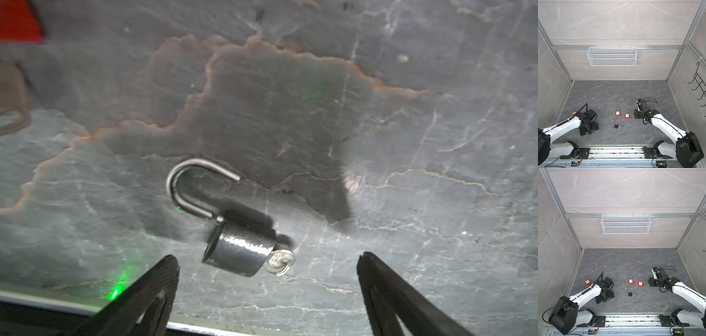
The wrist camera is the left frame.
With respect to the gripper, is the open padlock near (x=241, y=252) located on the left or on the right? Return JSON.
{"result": "left"}
